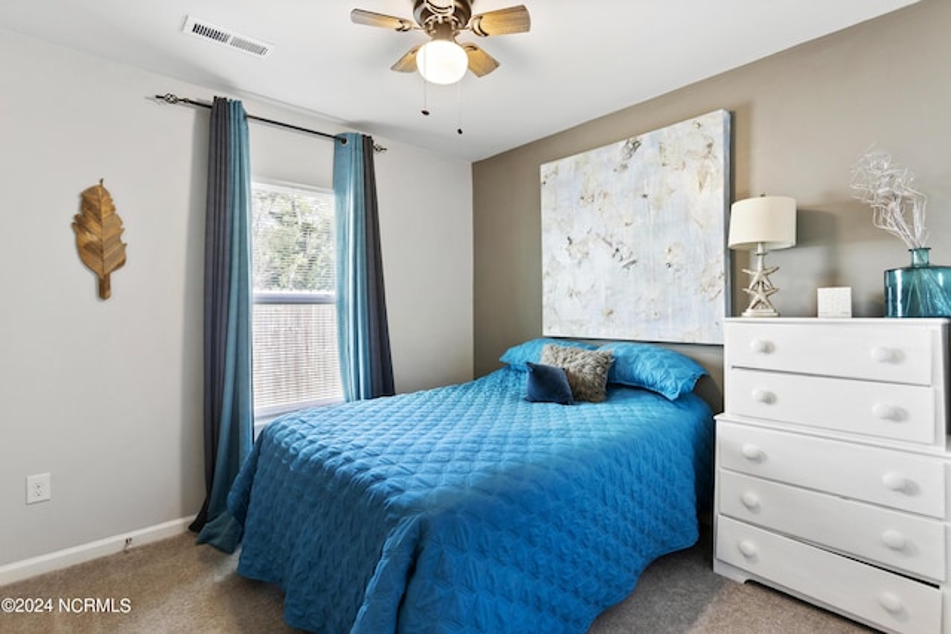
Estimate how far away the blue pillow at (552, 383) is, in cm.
246.7
